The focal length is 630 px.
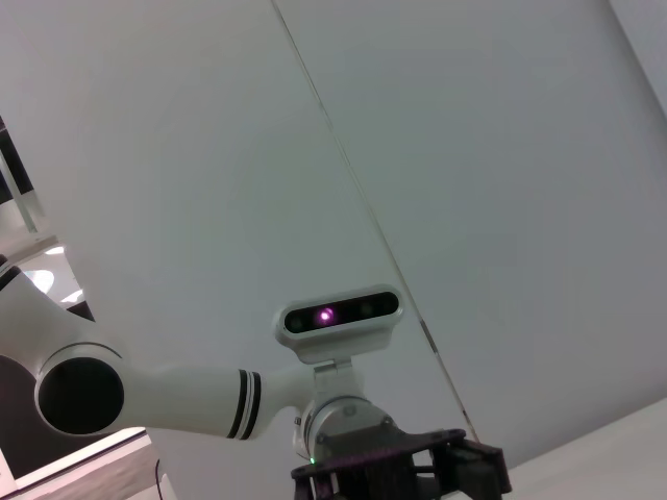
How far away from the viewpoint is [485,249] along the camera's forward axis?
31.45 inches

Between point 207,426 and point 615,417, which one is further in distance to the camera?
point 615,417

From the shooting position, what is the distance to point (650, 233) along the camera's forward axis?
2.643 feet

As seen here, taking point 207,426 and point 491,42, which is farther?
point 491,42

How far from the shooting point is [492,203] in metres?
0.800

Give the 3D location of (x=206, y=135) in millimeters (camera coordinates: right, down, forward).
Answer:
(-164, -143, 776)

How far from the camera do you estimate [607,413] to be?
80.1cm

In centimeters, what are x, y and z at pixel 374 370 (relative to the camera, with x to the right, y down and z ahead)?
(4.2, 14.8, 79.1)

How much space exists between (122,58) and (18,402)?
2.526 metres

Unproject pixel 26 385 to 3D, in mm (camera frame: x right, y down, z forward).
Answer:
(-1400, 596, 2839)

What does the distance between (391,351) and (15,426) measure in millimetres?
2585

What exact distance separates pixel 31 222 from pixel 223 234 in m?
1.918

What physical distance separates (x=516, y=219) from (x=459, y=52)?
0.223 m

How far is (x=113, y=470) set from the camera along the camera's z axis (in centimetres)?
272.3

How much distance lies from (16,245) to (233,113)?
2.046 metres

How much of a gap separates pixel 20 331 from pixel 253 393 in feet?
0.576

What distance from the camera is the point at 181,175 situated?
30.39 inches

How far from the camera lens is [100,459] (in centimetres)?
282.9

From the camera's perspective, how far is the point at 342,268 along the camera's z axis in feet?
2.572

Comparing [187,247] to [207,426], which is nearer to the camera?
[207,426]

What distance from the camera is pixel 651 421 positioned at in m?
0.709
